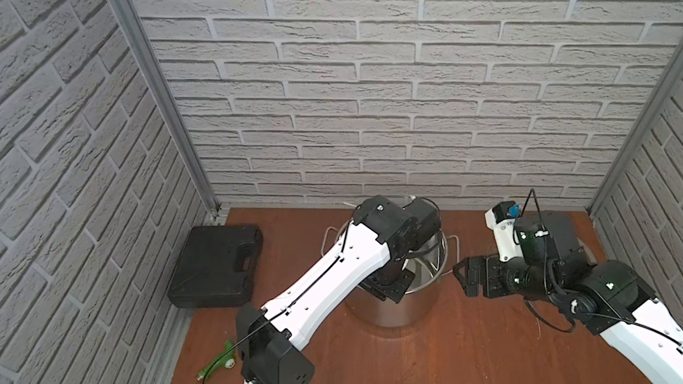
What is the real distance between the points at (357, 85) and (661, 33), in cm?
67.8
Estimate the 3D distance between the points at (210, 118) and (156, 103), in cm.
12.4
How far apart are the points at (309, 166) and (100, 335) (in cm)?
64.6
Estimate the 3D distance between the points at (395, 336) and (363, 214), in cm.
48.1
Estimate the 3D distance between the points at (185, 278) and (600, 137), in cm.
113.6
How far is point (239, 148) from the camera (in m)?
1.110
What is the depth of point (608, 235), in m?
1.214
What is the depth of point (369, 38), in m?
0.881
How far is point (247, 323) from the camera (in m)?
0.495
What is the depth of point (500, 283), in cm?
62.3
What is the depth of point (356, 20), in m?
0.851
